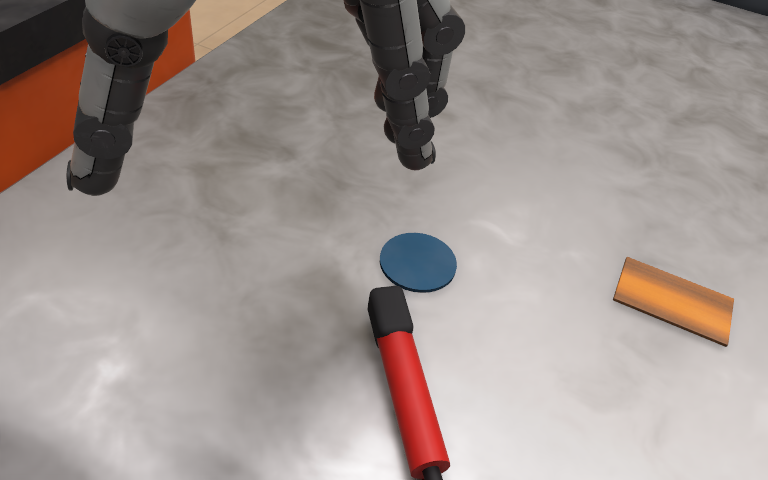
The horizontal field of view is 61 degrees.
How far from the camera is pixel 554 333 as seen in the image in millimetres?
551

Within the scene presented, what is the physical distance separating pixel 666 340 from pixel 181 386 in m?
0.398

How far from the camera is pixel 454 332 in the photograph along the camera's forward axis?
54.1 centimetres

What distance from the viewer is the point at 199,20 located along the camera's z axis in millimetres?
2450

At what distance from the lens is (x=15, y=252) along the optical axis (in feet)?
1.813

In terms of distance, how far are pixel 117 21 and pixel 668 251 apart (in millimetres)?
535

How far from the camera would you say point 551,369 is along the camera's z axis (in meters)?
0.525

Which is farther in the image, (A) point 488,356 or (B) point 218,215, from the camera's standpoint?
(B) point 218,215

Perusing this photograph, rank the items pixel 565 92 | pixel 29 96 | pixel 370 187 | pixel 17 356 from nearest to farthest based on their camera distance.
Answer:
1. pixel 17 356
2. pixel 370 187
3. pixel 29 96
4. pixel 565 92

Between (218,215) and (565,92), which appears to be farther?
(565,92)

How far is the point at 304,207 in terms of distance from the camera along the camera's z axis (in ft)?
2.060

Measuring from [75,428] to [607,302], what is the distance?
0.438m

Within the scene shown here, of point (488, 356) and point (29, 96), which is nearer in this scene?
point (488, 356)

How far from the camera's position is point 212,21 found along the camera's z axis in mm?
2455

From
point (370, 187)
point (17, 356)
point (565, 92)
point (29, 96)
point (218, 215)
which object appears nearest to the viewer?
point (17, 356)

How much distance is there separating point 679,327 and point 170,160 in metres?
0.504

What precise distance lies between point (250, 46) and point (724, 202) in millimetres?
584

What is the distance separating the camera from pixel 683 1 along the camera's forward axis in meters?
1.061

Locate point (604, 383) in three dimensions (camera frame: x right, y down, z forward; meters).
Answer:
(0.176, 0.114, 0.521)

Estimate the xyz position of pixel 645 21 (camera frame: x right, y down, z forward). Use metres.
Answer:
(0.398, -0.332, 0.994)

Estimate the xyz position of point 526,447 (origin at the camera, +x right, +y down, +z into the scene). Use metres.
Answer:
(0.103, 0.151, 0.474)

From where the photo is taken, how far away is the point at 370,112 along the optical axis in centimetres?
75.0

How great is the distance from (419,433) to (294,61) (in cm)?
52.7
